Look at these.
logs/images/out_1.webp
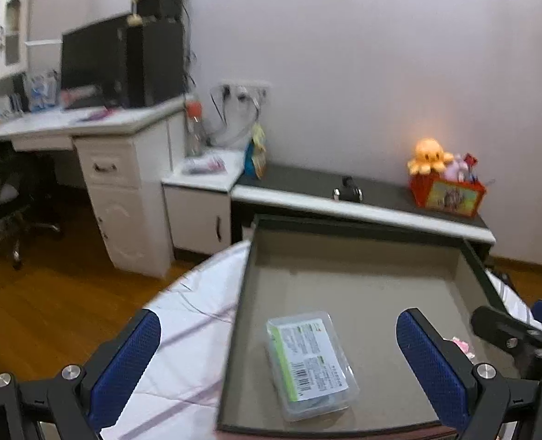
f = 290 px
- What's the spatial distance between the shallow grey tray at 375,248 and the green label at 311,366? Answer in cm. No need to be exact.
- 19 cm
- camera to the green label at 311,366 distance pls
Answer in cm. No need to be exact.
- 20 cm
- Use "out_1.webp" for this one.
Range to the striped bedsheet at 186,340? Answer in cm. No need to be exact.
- 25 cm
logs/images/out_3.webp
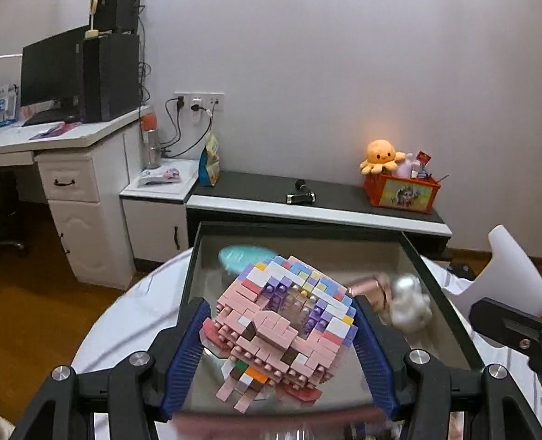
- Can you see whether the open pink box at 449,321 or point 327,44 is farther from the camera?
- point 327,44
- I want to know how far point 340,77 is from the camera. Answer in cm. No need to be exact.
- 116 cm
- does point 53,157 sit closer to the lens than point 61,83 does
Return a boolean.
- true
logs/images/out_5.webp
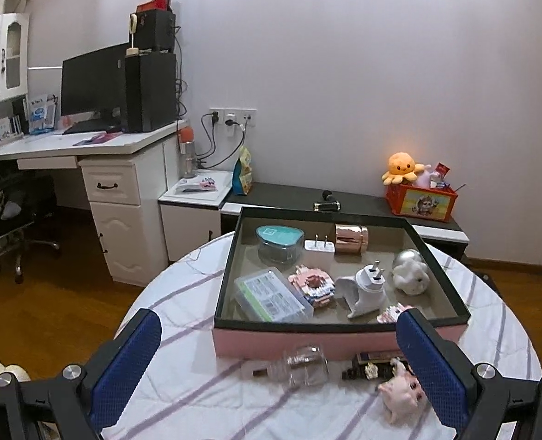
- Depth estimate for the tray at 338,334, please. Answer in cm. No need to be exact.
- 25 cm
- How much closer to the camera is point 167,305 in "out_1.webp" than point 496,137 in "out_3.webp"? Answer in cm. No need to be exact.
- 93 cm
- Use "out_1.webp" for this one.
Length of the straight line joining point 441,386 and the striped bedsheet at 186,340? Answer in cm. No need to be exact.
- 23 cm
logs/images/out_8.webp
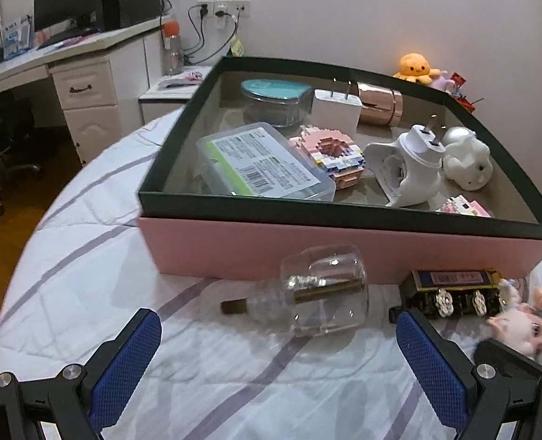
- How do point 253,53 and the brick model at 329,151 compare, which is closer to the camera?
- the brick model at 329,151
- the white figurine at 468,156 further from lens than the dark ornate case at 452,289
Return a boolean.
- true
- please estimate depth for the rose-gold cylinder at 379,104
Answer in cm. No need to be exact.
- 27 cm
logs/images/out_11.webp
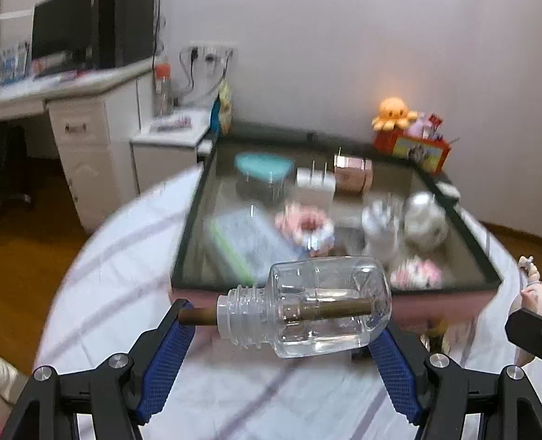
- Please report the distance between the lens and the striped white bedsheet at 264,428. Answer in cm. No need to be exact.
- 15 cm
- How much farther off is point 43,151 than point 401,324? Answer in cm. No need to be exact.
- 132 cm
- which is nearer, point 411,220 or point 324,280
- point 324,280
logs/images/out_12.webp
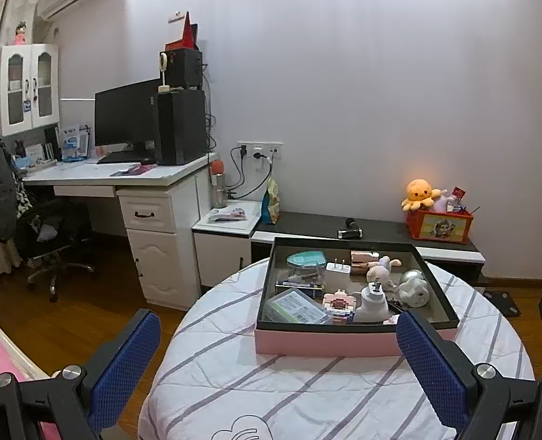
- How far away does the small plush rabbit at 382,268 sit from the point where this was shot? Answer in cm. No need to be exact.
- 45 cm
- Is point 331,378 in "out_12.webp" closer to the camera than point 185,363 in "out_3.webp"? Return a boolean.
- false
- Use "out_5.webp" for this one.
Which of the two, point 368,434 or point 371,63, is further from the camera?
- point 371,63
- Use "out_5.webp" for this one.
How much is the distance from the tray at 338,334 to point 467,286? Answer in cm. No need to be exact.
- 28 cm
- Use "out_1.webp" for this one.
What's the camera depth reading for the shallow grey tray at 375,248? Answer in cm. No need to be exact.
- 34 cm
